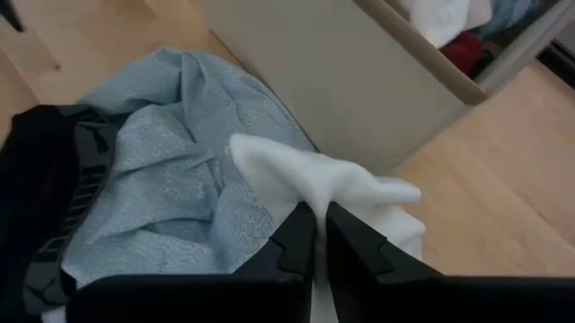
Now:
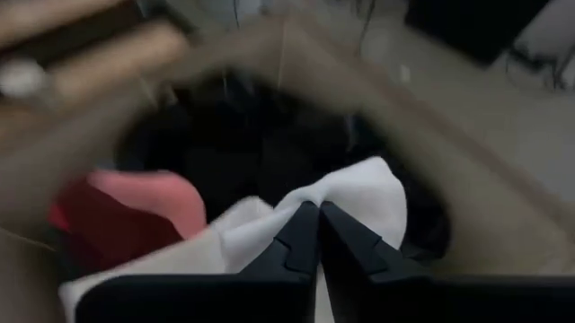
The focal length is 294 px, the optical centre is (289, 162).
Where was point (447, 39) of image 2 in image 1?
out of view
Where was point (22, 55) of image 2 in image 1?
out of view
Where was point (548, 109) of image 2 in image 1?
out of view
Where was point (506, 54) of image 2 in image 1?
out of view
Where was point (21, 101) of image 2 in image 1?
out of view
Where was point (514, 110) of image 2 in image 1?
out of view
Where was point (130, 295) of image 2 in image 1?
on the gripper
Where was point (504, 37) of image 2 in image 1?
out of view
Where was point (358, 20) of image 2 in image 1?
out of view
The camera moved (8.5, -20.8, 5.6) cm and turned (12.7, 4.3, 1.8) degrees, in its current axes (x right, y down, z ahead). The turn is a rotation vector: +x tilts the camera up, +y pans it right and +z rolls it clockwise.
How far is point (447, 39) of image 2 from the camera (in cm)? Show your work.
Same point in image 1: out of view, so can't triangulate
Depth by eye ≈ 170.5 cm
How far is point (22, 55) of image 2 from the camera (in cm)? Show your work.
Same point in image 1: out of view, so can't triangulate
Depth by eye ≈ 45.2 cm
